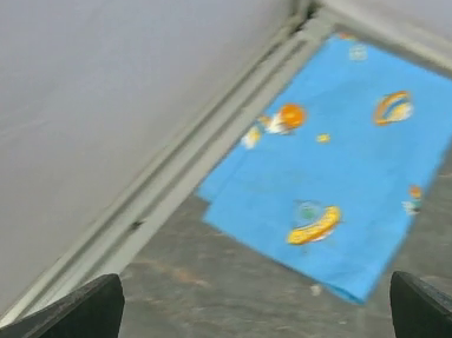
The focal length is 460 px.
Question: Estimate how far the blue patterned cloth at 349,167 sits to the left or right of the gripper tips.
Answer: right by 8.9 centimeters

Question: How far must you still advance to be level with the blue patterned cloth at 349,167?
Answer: 24.5 centimeters

